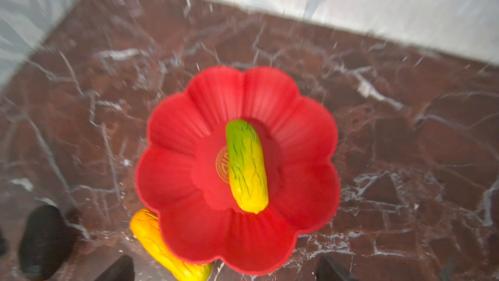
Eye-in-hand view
Based on the image, should the gripper go right or left to steer clear of the red flower-shaped fruit bowl at column 208, row 230?
Answer: right
Is advancing the gripper 5 cm too little to take its fingertips up to the red flower-shaped fruit bowl at column 208, row 230? Answer yes or no.
Answer: yes
